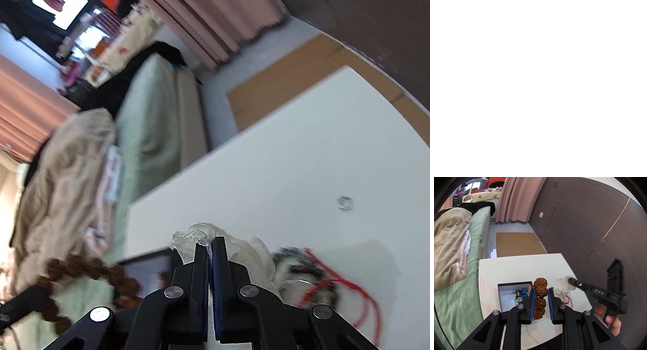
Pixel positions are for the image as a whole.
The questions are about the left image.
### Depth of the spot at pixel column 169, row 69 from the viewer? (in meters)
about 1.141 m

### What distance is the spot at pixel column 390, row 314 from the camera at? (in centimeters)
about 11.5 cm

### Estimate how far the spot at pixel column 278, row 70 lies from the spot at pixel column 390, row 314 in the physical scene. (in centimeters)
about 121.3 cm

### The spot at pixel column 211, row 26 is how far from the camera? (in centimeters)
about 129.1 cm

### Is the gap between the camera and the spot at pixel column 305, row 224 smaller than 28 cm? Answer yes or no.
yes

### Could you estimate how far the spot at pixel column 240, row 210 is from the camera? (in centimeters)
about 26.7 cm

